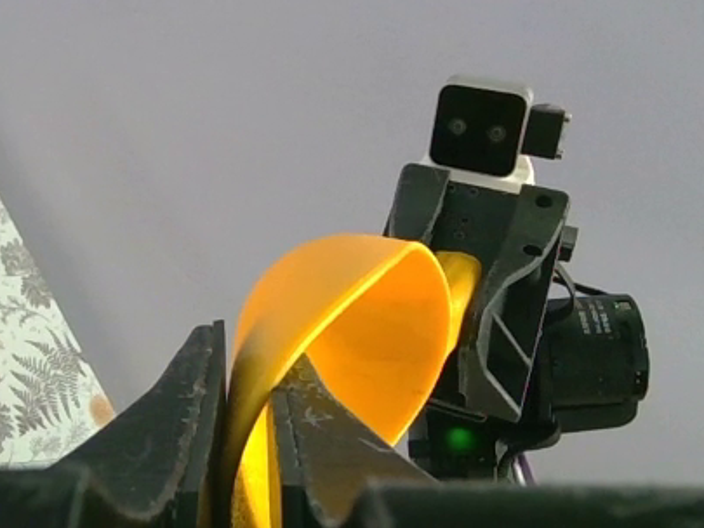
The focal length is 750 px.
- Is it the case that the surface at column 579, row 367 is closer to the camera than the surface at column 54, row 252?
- Yes.
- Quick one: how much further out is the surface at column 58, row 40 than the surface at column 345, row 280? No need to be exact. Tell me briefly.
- Roughly 27 inches.
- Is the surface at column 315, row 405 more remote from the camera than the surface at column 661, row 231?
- No.
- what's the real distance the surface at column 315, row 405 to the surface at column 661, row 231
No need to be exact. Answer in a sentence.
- They're about 29 inches apart.
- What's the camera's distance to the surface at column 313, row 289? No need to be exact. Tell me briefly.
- 5 inches from the camera.
